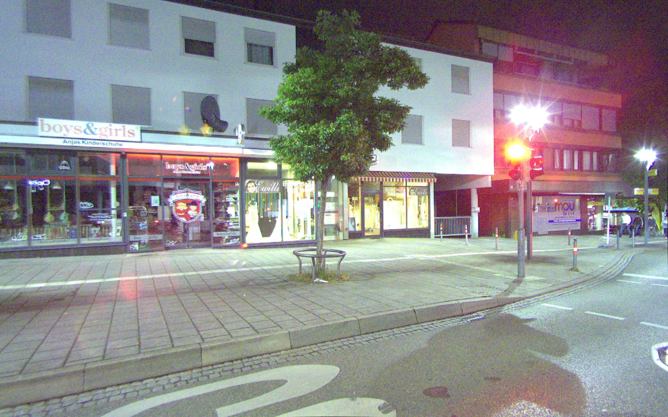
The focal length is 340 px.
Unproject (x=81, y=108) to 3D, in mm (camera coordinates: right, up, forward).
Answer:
(-9359, 3631, 12591)

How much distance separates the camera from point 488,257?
11.1 metres

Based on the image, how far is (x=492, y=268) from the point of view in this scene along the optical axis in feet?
30.1

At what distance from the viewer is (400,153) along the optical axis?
58.5 ft

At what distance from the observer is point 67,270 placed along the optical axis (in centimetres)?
739

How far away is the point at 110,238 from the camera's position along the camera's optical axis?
10146 mm

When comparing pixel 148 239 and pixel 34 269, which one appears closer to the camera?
pixel 34 269

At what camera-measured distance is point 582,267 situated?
9.92 m

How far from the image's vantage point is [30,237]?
943 centimetres

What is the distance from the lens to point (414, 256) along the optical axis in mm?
10871

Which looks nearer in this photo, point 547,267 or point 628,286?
point 628,286

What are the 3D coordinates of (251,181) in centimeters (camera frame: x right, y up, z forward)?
(-297, 100, 1191)

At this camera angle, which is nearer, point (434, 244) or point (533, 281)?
point (533, 281)

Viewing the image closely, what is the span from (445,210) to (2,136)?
23784 millimetres

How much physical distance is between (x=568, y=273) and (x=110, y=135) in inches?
506

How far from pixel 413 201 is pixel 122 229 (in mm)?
14603

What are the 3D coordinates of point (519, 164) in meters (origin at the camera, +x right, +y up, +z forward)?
(4.59, 1.11, 8.59)

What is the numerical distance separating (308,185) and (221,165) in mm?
4277

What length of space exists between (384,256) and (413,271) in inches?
98.8

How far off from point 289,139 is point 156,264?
4.63 m

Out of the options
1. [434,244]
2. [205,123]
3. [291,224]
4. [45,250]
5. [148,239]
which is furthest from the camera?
[291,224]

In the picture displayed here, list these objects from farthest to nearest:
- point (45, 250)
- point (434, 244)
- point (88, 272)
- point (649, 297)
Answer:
point (434, 244) → point (45, 250) → point (88, 272) → point (649, 297)

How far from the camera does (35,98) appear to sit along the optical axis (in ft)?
39.7
